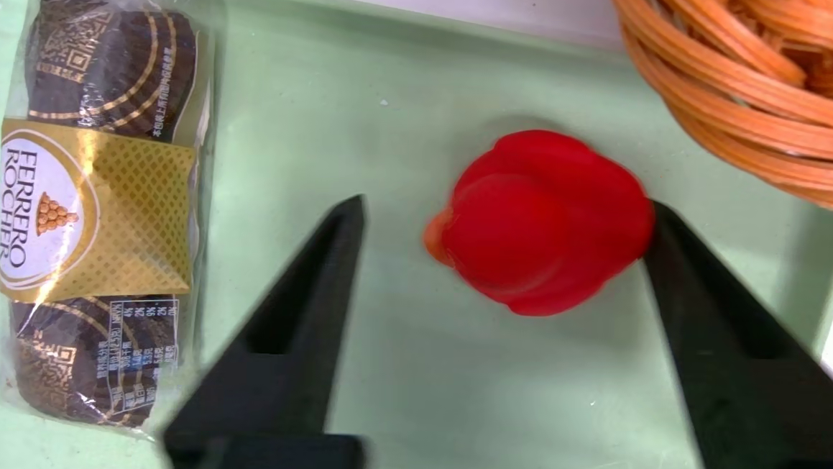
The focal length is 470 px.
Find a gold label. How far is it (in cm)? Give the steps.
Pixel: (94, 185)
Opposite edges: (93, 295), (98, 131)
Apparent size = √((98 - 93)² + (295 - 131)²) = 164 px
True size ≈ 4.0 cm
Depth = focal length · true size / apparent size = 470 · 4.0 / 164 = 11.5 cm
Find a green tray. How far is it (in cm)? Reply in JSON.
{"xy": [371, 93], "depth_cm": 13.5}
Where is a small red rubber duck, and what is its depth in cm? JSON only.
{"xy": [541, 228], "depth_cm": 9.3}
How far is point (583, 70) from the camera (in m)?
0.127
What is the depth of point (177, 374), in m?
0.133
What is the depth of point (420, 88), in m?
0.133
